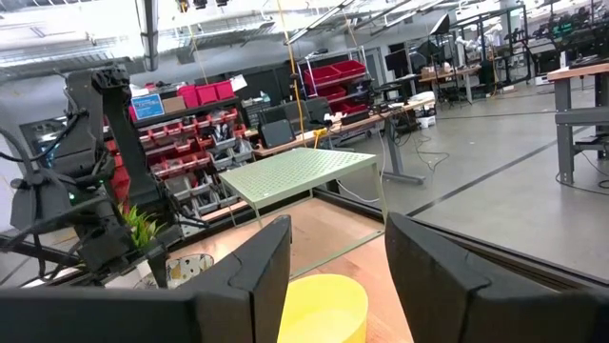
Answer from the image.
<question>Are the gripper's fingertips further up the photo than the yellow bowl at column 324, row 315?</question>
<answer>yes</answer>
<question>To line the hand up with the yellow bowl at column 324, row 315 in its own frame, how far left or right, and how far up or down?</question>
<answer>right by 0.011m and down by 0.230m</answer>
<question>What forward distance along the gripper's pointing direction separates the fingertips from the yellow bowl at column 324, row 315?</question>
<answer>0.183m</answer>
